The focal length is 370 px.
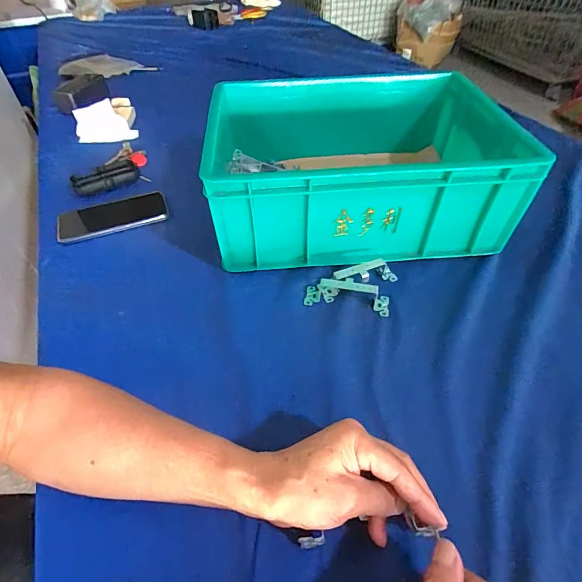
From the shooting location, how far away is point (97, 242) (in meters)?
0.56

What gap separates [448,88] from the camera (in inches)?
23.38

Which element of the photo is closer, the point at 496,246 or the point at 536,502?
the point at 536,502

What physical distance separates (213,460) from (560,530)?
28.5cm

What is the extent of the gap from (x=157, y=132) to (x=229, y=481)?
2.497 feet

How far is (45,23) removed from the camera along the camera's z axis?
4.960ft

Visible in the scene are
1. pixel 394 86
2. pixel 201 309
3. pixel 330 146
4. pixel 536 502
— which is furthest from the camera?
pixel 330 146

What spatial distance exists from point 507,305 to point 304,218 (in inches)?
10.81

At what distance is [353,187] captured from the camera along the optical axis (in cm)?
41.7

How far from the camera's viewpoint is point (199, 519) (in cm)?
31.5

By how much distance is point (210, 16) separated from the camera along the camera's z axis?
4.469 feet

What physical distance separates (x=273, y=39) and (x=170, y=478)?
4.759ft

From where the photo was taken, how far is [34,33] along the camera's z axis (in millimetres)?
1520

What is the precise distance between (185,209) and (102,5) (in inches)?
56.83

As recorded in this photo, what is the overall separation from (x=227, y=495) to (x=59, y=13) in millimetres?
2186

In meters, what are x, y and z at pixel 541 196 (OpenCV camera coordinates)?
(0.413, -0.156, 0.602)

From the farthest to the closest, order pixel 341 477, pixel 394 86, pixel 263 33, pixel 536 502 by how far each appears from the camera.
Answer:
pixel 263 33 > pixel 394 86 > pixel 536 502 > pixel 341 477

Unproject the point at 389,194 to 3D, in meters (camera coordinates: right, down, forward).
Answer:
(0.116, -0.114, 0.431)

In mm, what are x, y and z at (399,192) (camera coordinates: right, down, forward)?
(127, -116, 429)

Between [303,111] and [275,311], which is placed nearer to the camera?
[275,311]

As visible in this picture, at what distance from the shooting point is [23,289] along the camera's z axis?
106.4 centimetres

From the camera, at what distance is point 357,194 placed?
0.42 meters

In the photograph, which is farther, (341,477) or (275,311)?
(275,311)
